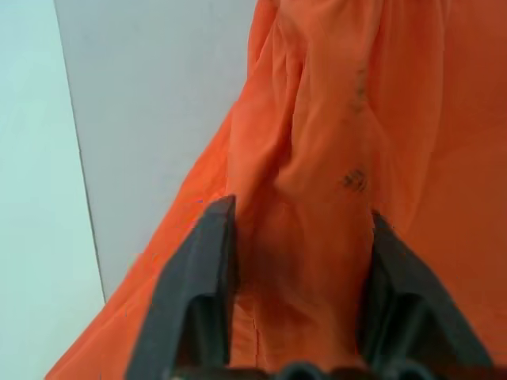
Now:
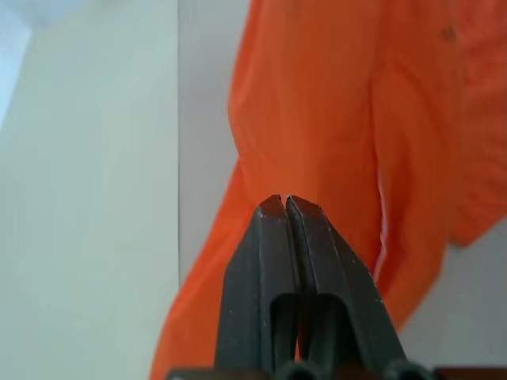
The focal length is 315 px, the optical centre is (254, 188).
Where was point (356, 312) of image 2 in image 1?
on the gripper
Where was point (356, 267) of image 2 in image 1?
on the gripper
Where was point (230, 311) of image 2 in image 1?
on the gripper
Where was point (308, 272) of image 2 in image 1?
on the gripper
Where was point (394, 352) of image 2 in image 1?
on the gripper
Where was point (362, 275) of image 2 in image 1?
on the gripper
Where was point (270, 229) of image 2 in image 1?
on the gripper
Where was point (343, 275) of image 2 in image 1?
on the gripper
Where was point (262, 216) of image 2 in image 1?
on the gripper
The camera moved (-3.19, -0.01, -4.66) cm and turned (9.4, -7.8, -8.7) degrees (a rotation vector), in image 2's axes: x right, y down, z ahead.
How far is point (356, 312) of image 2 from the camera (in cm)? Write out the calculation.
In image 1: it moves with the camera, so can't triangulate
Estimated depth ~ 5.9 cm
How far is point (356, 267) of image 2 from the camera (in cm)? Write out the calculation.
In image 1: it moves with the camera, so can't triangulate
Estimated depth ~ 6.7 cm
